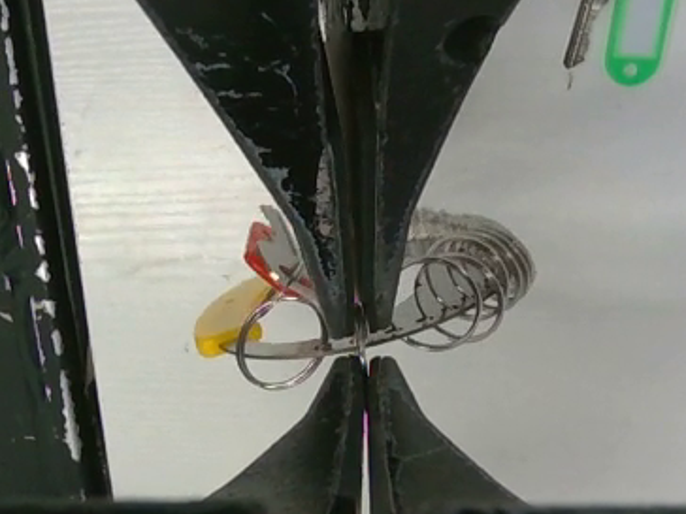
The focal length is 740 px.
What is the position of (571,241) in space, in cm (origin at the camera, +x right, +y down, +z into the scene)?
(9.9, -0.6, 31.5)

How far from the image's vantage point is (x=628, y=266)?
317mm

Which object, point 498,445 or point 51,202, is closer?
point 51,202

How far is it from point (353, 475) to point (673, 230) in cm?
26.7

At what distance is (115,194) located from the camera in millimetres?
319

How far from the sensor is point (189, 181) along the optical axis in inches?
12.44

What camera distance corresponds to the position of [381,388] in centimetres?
12.1

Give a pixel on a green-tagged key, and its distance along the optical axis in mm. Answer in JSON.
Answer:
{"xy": [622, 14], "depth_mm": 287}

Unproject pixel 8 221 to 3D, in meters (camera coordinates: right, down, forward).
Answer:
(-0.144, -0.015, 0.323)

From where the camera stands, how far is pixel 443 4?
3.30 inches

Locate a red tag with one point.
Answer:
(261, 251)

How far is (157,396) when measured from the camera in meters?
0.35

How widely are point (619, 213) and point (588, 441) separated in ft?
0.36

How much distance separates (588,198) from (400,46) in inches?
9.46

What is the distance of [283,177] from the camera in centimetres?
10.9

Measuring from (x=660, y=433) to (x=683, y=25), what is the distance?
184 mm

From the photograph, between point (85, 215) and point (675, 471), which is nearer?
point (85, 215)

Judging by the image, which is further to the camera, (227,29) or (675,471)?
(675,471)

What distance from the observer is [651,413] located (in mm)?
336

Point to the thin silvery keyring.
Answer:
(311, 349)
